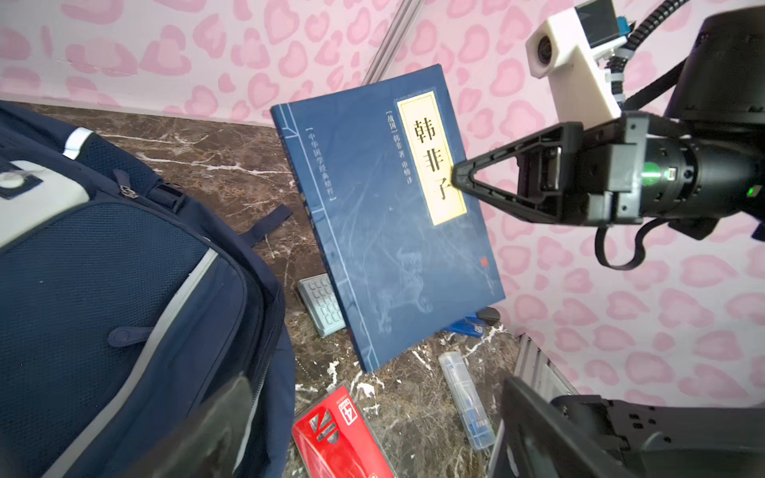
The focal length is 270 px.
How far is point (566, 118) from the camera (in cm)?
21.1
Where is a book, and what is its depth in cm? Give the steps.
Location: (370, 142)
Opposite edges: (355, 88), (440, 329)
Size in the image = sqrt((440 - 355)^2 + (329 - 88)^2) = 256 px
Real size: about 17.8 cm
Distance from the camera = focal length * real size / size in the image = 270 * 17.8 / 256 = 18.8 cm
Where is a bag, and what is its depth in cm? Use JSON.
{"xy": [142, 297], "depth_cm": 22.1}
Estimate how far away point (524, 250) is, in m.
0.637
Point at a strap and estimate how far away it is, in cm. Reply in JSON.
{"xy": [277, 216], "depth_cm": 44.4}
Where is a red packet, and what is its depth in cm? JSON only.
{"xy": [336, 442], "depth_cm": 28.6}
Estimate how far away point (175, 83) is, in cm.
46.3
